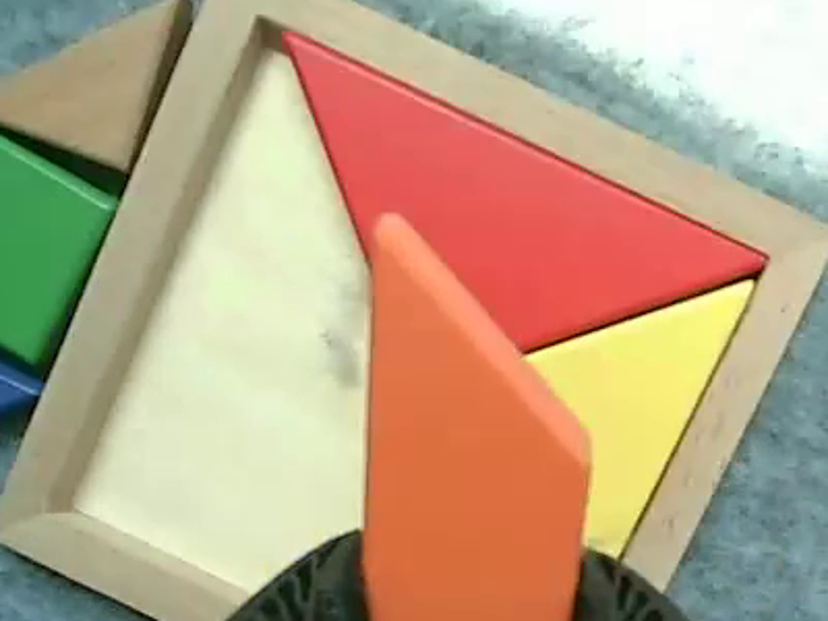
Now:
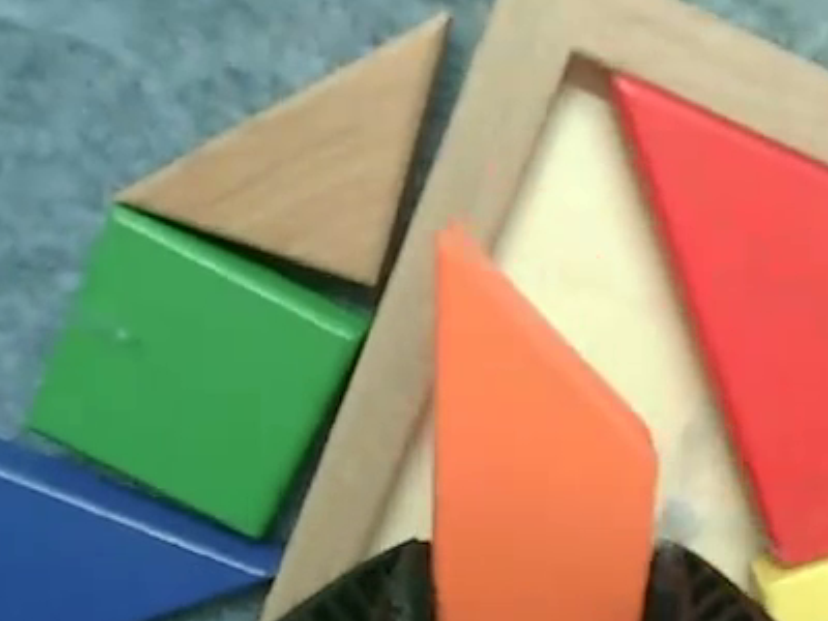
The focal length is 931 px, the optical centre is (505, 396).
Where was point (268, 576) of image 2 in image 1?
[36, 394]
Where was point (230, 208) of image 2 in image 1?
[30, 113]
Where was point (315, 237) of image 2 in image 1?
[86, 134]
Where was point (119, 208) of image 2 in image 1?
out of view
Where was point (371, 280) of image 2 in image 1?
[122, 166]
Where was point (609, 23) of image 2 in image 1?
[282, 0]
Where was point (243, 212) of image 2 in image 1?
[38, 116]
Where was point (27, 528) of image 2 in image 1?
out of view
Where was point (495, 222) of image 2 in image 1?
[209, 127]
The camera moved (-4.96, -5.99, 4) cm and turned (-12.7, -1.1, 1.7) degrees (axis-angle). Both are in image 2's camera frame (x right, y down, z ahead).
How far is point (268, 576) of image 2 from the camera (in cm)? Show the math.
Match in image 1: (36, 394)
Lens distortion: small
With the camera's turn undone = (36, 394) rotated by (12.7, 1.1, -1.7) degrees = (45, 199)
Disparity in y = 199 - 576 = -377 px
Pixels from centre = 199 - 396 = -197 px
Depth = (focal length × move down - pixels from centre × move ahead) / disparity = (931 × (-5.99) - (-197) × 4) / (-377) = (-5576.69 - (-788)) / (-377) = -4788.69 / (-377) = 12.7 cm
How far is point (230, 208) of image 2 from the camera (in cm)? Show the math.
Match in image 1: (30, 113)
Lens distortion: small
With the camera's turn undone = (30, 113) rotated by (12.7, 1.1, -1.7) degrees = (-5, -113)
Disparity in y = -113 - 208 = -321 px
Pixels from centre = -113 - 396 = -509 px
Depth = (focal length × move down - pixels from centre × move ahead) / disparity = (931 × (-5.99) - (-509) × 4) / (-321) = (-5576.69 - (-2036)) / (-321) = -3540.69 / (-321) = 11.0 cm
